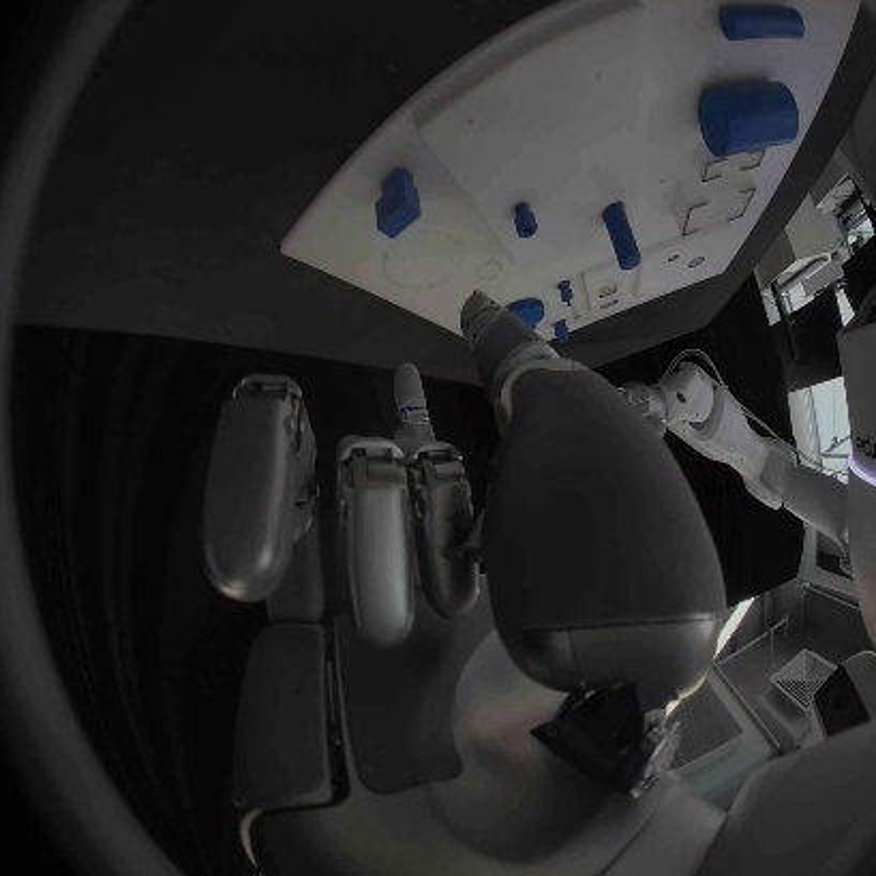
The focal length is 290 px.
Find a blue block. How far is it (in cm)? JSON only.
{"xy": [397, 206], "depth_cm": 12.6}
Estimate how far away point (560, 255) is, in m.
0.22
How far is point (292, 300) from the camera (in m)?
0.21
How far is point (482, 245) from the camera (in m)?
0.21
